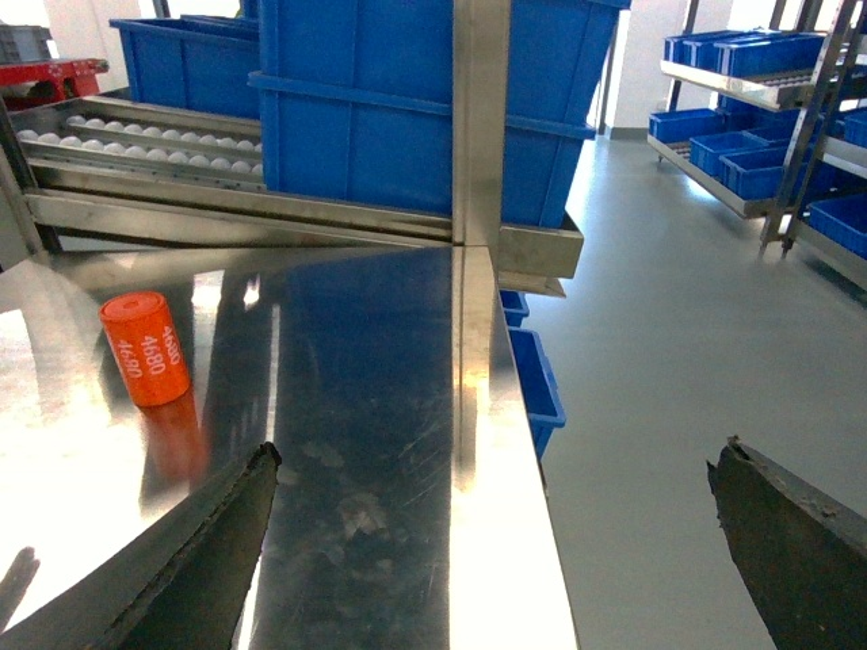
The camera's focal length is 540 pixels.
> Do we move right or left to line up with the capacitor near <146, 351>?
Should be left.
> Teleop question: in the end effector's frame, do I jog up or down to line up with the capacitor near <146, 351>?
You'd move down.
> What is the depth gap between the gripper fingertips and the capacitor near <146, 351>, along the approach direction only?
Around 277 mm to go.
